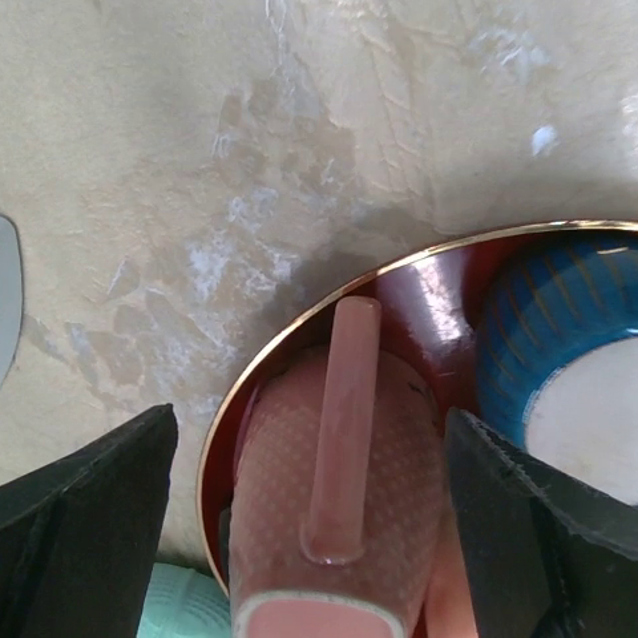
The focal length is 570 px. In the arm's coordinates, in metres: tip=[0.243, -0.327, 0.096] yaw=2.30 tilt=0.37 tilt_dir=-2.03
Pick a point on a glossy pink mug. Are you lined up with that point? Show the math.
Glossy pink mug: pixel (338, 504)
Where the gripper would land: (322, 376)
Gap right in the image ≈ 0.009 m
Gap up in the image ≈ -0.021 m
Image right, in the arm's axes = (cos(yaw), sin(yaw)) = (cos(2.30), sin(2.30)) = (-0.666, 0.746)
Image up, in the arm's axes = (-sin(yaw), cos(yaw)) = (-0.746, -0.666)
Move = gap right * image right + gap up * image up = 0.009 * (-0.666, 0.746) + (-0.021) * (-0.746, -0.666) = (0.010, 0.021) m
New position = tip + move = (0.243, -0.327) + (0.010, 0.021) = (0.253, -0.306) m
Length of the move = sqrt(0.010^2 + 0.021^2) = 0.023 m
Lined up (within 0.02 m)? 0.023 >= 0.02, so no
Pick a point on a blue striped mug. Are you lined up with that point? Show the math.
Blue striped mug: pixel (624, 348)
Where the gripper would land: (322, 376)
Gap right in the image ≈ 0.081 m
Gap up in the image ≈ 0.014 m
Image right, in the arm's axes = (cos(yaw), sin(yaw)) = (cos(2.30), sin(2.30)) = (-0.666, 0.746)
Image up, in the arm's axes = (-sin(yaw), cos(yaw)) = (-0.746, -0.666)
Move = gap right * image right + gap up * image up = 0.081 * (-0.666, 0.746) + 0.014 * (-0.746, -0.666) = (-0.064, 0.051) m
New position = tip + move = (0.243, -0.327) + (-0.064, 0.051) = (0.179, -0.276) m
Length of the move = sqrt((-0.064)^2 + 0.051^2) = 0.082 m
Lined up (within 0.02 m)? 0.082 >= 0.02, so no
